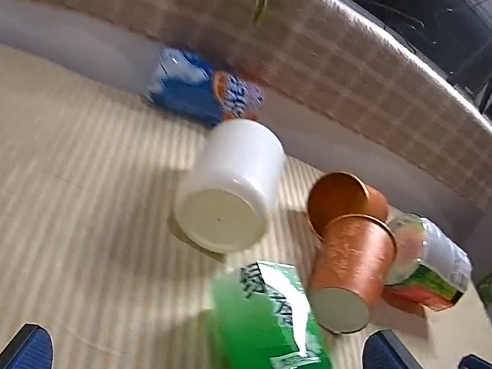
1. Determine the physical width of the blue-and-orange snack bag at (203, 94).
approx. 6.3 cm
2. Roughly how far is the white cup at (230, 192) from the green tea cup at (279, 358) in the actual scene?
approx. 11.3 cm
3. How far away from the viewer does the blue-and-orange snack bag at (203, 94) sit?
approx. 38.0 cm
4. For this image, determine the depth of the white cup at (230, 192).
approx. 24.8 cm
